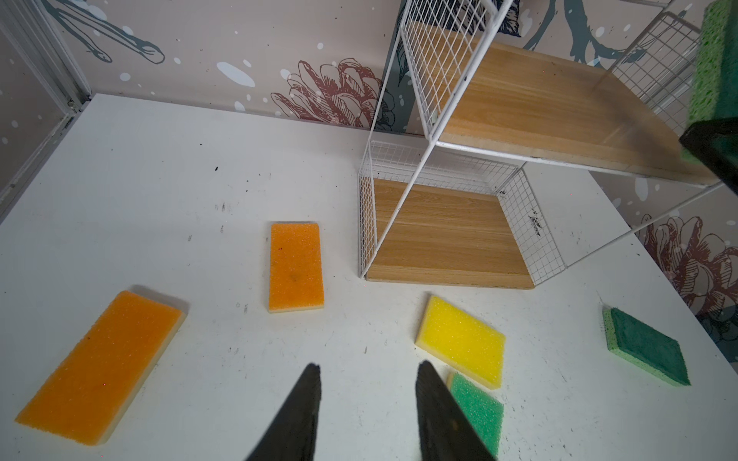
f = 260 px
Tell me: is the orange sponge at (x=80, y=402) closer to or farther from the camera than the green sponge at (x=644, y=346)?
closer

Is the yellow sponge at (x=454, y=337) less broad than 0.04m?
nope

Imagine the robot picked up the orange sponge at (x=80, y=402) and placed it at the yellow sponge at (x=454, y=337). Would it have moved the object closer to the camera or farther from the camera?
farther

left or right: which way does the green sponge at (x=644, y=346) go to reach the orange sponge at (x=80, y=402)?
left

